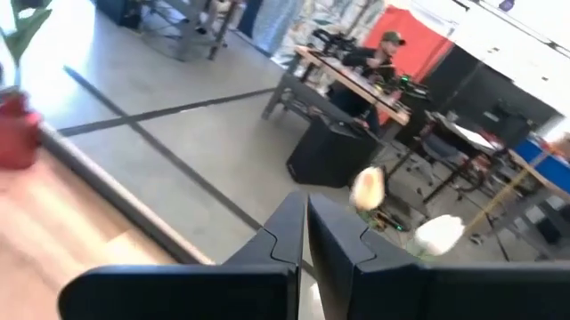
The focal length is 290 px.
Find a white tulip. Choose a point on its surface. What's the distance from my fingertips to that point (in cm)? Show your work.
Where the fingertips would meet: at (311, 206), depth ≈ 10.9 cm
White tulip: at (367, 194), depth ≈ 32.9 cm
Ahead = object depth − fingertip depth = 32.9 − 10.9 = 22.0 cm
Right of the fingertips ≈ 8.5 cm
Down from the fingertips ≈ 2.4 cm
Total distance = √(ahead² + right² + down²) = √(22.0² + 8.5² + 2.4²) = 23.7 cm
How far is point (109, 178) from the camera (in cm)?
51.4
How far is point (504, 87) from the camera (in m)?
2.47
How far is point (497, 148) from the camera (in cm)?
246.8
